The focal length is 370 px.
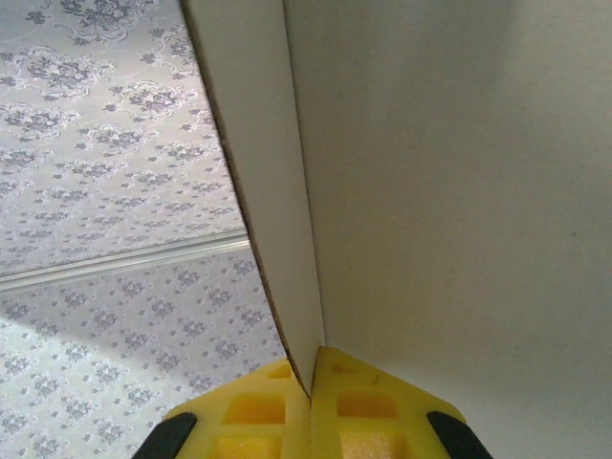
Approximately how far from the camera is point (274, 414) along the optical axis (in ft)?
0.238

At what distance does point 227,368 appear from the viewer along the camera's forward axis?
799 millimetres

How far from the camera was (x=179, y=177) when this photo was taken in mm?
576

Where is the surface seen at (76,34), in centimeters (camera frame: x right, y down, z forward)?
(-19.5, -16.5, 31.2)

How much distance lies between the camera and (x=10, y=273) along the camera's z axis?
0.827 metres

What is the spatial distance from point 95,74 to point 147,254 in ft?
1.841

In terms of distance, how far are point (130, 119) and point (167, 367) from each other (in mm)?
573

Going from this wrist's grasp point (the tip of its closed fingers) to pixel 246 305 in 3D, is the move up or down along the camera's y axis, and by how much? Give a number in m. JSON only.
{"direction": "down", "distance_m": 0.134}

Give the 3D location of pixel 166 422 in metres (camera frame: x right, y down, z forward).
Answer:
(-0.024, 0.032, 0.062)

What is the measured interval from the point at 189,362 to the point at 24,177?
0.489 meters

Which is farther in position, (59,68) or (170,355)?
(170,355)

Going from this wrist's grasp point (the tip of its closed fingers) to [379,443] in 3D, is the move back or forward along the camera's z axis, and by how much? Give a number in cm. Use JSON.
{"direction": "back", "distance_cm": 3.4}

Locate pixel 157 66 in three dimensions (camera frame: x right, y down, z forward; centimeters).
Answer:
(-14.7, -16.0, 36.2)

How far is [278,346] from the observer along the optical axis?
814 mm

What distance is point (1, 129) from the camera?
1.312 ft

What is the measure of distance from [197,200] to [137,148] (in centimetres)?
19.3

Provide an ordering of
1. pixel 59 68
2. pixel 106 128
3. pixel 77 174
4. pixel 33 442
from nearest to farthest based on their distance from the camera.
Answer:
pixel 59 68 < pixel 106 128 < pixel 77 174 < pixel 33 442

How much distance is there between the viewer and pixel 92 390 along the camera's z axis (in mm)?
787

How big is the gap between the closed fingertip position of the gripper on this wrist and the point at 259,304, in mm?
764

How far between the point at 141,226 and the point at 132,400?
0.374m

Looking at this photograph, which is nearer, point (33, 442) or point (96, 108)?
point (96, 108)

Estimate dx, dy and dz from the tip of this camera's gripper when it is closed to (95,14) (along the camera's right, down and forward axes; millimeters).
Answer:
(-173, -210, 206)

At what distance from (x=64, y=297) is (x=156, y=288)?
0.210 m

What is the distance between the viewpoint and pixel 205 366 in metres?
0.800

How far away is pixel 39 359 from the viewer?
2.646ft

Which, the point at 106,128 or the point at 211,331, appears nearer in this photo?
the point at 106,128

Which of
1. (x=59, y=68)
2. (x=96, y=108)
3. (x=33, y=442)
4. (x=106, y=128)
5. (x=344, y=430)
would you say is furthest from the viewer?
(x=33, y=442)
